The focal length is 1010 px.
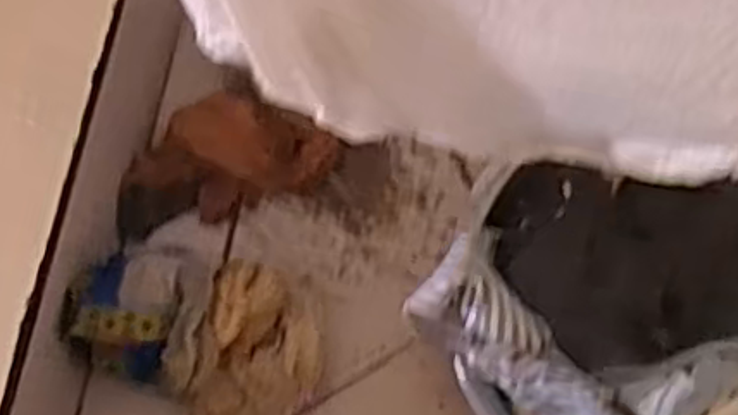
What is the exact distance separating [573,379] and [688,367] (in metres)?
0.08

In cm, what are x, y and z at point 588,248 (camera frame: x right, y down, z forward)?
(16.2, 3.1, 73.9)

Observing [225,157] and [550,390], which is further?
[225,157]

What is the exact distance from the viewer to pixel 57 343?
0.72m

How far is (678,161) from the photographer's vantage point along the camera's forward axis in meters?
0.65

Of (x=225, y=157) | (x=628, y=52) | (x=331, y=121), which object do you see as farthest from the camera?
(x=225, y=157)

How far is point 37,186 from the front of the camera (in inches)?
26.92

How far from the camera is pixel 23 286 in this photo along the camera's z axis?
66.5cm

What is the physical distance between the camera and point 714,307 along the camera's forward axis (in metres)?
0.72

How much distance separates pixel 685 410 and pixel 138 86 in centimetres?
47.6

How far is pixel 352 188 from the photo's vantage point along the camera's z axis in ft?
2.75

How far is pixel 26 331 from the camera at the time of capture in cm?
67.4

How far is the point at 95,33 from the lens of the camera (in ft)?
2.39

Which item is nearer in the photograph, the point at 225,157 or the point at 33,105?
the point at 33,105

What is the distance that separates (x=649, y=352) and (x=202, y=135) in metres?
0.37

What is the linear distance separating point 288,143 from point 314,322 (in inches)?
5.98

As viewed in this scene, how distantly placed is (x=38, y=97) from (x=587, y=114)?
1.236 ft

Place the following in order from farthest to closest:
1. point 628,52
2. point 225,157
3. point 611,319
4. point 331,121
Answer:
point 225,157, point 611,319, point 331,121, point 628,52

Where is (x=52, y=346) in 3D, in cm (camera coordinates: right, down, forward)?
(-22.2, 9.8, 70.9)

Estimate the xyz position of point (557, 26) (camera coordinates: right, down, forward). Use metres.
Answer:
(0.089, -0.085, 0.477)

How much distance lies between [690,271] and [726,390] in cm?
10.5

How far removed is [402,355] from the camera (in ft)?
2.56

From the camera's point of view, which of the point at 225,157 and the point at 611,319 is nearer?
the point at 611,319
